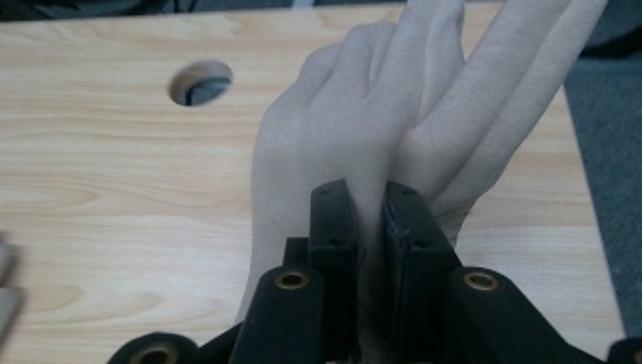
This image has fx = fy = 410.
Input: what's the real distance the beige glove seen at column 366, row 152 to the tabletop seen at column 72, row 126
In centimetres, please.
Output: ~28.7 cm
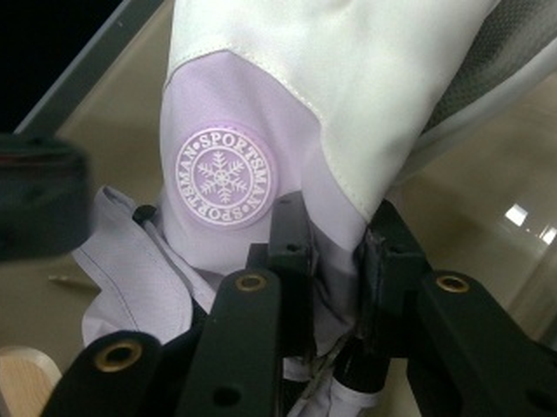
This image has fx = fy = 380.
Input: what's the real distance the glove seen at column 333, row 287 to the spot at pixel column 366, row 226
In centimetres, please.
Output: ~1.6 cm
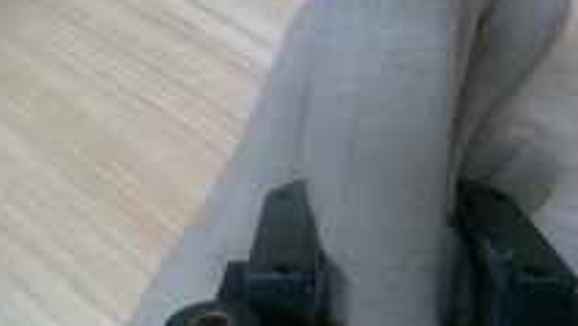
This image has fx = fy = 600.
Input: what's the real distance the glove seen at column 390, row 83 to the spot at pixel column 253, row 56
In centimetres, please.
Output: ~9.7 cm
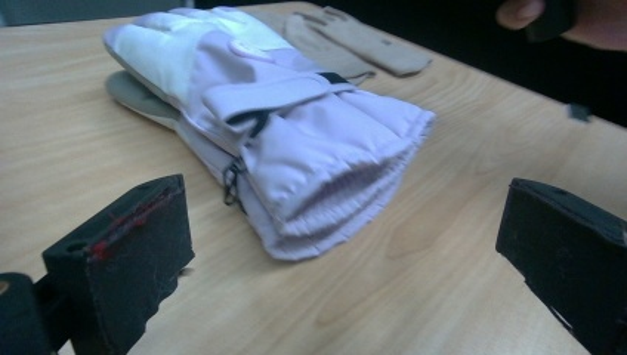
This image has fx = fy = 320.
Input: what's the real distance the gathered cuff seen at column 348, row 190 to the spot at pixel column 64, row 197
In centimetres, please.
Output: ~16.9 cm
